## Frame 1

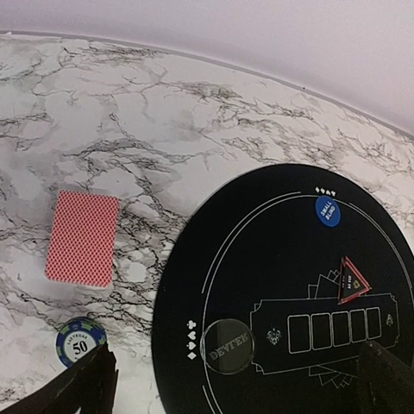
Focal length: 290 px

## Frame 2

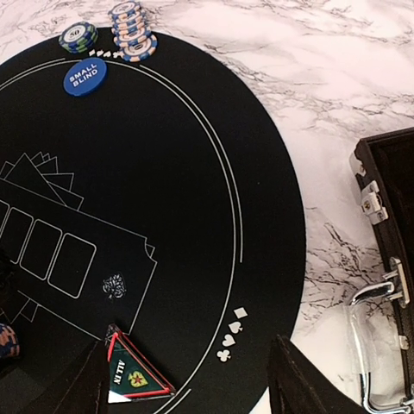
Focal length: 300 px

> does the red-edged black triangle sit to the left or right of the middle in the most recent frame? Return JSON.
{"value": "left"}
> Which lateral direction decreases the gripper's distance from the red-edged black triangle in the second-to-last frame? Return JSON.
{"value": "right"}
